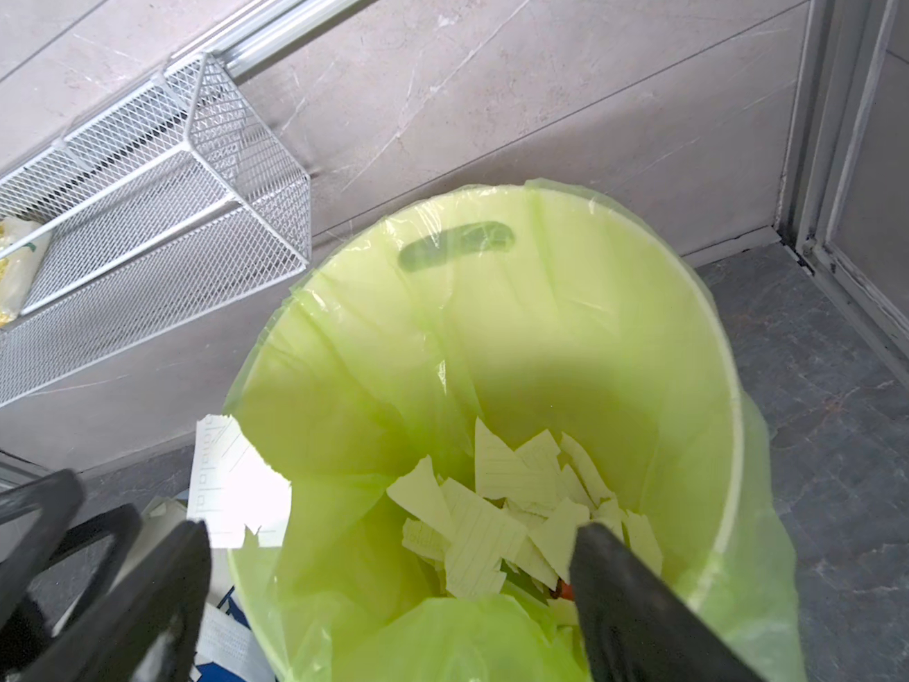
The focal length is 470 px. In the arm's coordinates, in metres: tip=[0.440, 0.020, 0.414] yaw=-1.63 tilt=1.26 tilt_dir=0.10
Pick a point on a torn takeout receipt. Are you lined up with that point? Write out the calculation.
Torn takeout receipt: at (238, 490)
Where the gripper would land if lowered straight down: (543, 642)
Gap right in the image ≈ -0.138 m
Gap up in the image ≈ 0.063 m
Image right, in the arm's axes = (cos(yaw), sin(yaw)) = (cos(-1.63), sin(-1.63)) = (-0.059, -0.998)
Image up, in the arm's axes = (-sin(yaw), cos(yaw)) = (0.998, -0.059)
Move = gap right × image right + gap up × image up = -0.138 × (-0.059, -0.998) + 0.063 × (0.998, -0.059) = (0.071, 0.134) m
New position = tip + move = (0.440, 0.020) + (0.071, 0.134) = (0.511, 0.154) m
Distance to move = √(0.071² + 0.134²) = 0.152 m
Lined up (within 0.02 m)? 0.152 ≥ 0.02, so no
